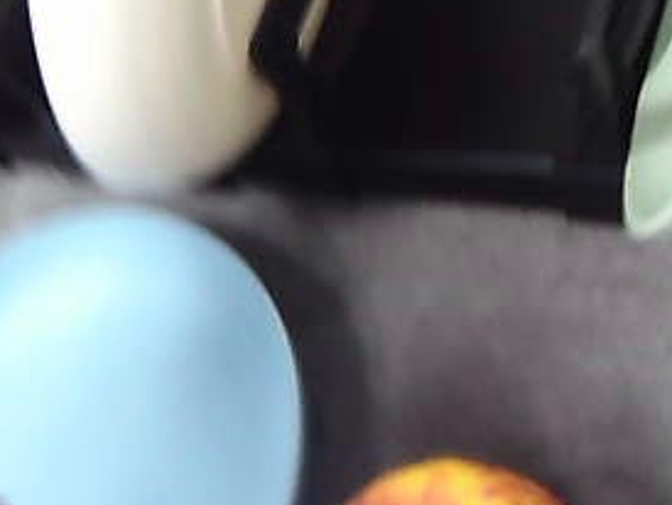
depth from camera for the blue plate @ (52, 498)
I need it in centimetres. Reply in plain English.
Measured from the camera, the blue plate @ (52, 498) is 37.6 centimetres away.
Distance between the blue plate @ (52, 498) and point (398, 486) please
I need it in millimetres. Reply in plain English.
The blue plate @ (52, 498) and point (398, 486) sit about 169 millimetres from each other.
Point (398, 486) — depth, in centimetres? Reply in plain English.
The z-distance from the camera to point (398, 486) is 25.1 centimetres.
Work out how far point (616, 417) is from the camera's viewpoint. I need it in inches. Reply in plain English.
Looking through the camera, point (616, 417) is about 11.7 inches away.
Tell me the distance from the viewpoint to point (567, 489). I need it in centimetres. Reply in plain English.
Relative to the camera, point (567, 489) sits at a depth of 29.5 centimetres.
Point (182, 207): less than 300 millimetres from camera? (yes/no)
No
